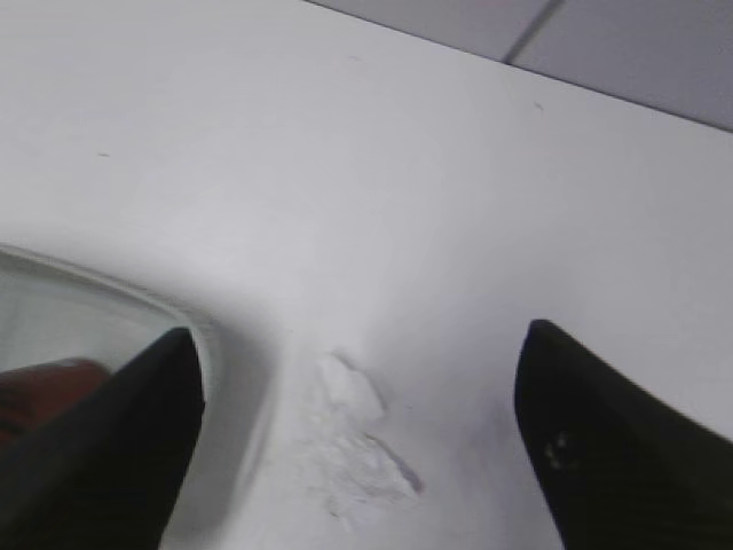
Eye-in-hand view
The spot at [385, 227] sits 14 in from the camera.
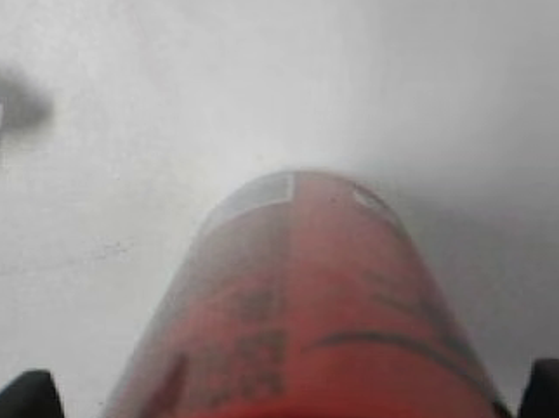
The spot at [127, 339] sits 8 in from the camera.
